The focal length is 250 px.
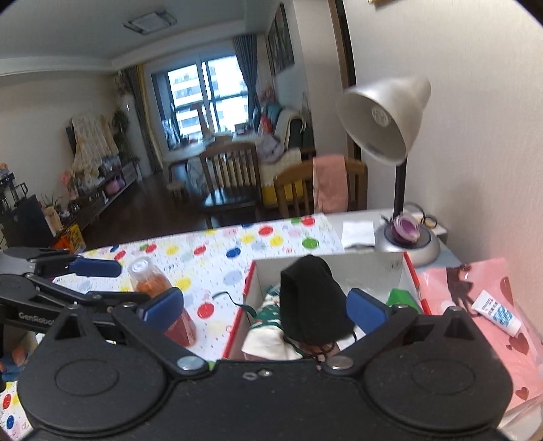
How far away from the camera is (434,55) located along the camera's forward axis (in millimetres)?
415

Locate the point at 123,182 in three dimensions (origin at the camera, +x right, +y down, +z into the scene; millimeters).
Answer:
(-2432, -825, 3720)

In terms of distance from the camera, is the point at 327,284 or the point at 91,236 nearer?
the point at 327,284

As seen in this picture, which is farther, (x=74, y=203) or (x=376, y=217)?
(x=74, y=203)

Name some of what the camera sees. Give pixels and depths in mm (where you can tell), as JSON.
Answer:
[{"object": "black face mask", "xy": [311, 298], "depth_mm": 299}, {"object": "silver desk lamp", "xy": [384, 115]}, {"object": "white tube", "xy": [497, 314]}, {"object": "pink sheet", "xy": [475, 295], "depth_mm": 359}, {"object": "grey inner wall", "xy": [367, 267], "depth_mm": 420}]

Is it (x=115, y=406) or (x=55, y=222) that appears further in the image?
(x=55, y=222)

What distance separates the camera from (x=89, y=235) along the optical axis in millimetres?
2682

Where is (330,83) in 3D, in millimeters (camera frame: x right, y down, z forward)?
(512, -1202, 1770)

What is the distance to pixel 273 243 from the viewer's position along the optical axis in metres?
0.662

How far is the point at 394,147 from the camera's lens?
0.346m

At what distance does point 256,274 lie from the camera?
451 mm

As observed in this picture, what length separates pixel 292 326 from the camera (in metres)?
0.293

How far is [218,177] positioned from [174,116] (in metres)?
3.406

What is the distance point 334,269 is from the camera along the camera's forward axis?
0.432 m

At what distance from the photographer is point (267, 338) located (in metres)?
0.284

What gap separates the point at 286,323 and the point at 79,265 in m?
0.244

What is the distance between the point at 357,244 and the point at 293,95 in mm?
2377

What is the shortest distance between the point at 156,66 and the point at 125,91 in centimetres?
77.1
